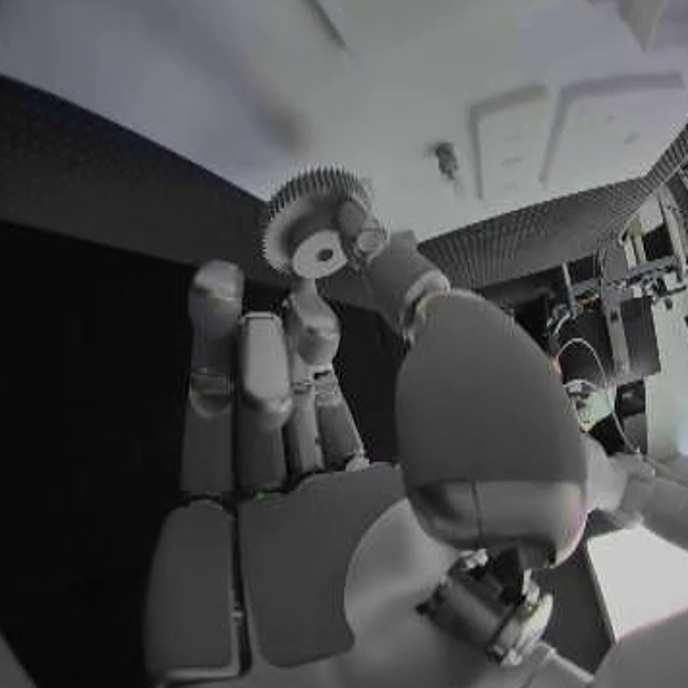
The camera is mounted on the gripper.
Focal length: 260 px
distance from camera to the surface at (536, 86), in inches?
approximately 3.6 inches
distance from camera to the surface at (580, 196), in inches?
approximately 8.3 inches
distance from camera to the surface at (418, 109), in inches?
approximately 4.8 inches
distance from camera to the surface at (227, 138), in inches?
approximately 4.9 inches
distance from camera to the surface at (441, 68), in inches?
approximately 3.6 inches
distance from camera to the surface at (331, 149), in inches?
approximately 5.9 inches
